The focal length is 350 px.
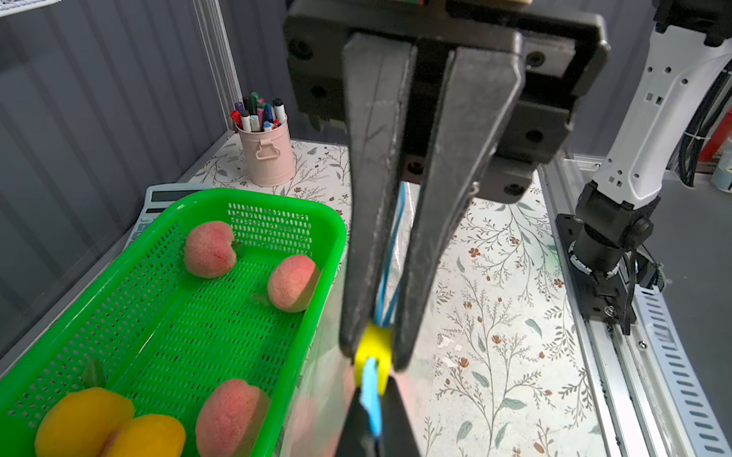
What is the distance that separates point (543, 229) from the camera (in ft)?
1.986

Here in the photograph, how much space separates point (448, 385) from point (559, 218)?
1.179 ft

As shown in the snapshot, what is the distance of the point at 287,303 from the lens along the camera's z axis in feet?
1.512

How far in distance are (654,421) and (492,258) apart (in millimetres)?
259

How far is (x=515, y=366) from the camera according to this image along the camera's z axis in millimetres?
449

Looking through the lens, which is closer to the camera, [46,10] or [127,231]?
[46,10]

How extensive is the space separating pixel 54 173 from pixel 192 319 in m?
0.275

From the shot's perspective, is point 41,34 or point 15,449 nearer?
point 15,449

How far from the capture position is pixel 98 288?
41.5 cm

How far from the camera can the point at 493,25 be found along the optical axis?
92 millimetres

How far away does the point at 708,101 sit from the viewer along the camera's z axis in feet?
1.048

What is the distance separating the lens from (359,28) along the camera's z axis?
0.304 feet

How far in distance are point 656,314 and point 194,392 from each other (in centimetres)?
61.7

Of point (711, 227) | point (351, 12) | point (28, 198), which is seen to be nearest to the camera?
point (351, 12)

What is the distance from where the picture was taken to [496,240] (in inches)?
23.35

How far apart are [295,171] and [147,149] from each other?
267mm

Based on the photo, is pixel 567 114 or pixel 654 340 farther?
pixel 654 340

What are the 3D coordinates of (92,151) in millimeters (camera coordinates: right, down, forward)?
(-421, -114, 549)

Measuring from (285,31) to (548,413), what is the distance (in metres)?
0.466

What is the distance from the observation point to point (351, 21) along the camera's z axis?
9.3 cm

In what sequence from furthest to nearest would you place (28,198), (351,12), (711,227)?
1. (711,227)
2. (28,198)
3. (351,12)

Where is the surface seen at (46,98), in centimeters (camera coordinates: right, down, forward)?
(-42.8, -16.6, 47.4)

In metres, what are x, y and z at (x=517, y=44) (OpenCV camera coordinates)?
(0.041, -0.046, 0.088)
